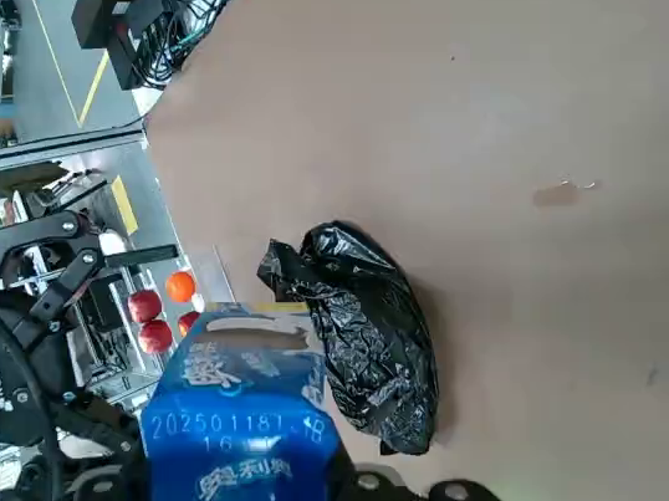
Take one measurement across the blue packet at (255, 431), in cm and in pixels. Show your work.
Actual size ≈ 5.0 cm
Opposite edges: (142, 431), (336, 431)
Size in pixels = 336 - 142 = 194 px
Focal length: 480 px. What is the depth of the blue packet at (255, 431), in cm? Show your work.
Distance = focal length × actual size / size in pixels = 480 × 5.0 / 194 = 12.4 cm
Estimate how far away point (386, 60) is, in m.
0.622
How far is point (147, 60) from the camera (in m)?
1.085
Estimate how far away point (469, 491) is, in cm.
10.1
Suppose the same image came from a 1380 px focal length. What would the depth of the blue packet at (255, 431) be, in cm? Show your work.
Distance = focal length × actual size / size in pixels = 1380 × 5.0 / 194 = 35.6 cm
